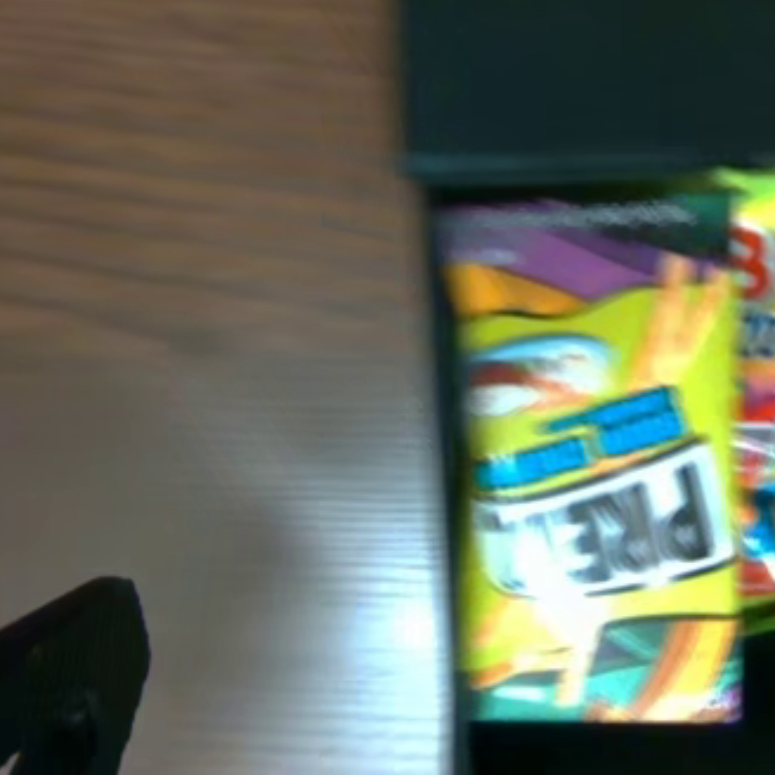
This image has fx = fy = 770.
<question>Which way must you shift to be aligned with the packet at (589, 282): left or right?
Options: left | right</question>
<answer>right</answer>
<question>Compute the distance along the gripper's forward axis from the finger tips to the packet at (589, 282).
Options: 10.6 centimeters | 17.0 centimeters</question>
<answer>10.6 centimeters</answer>
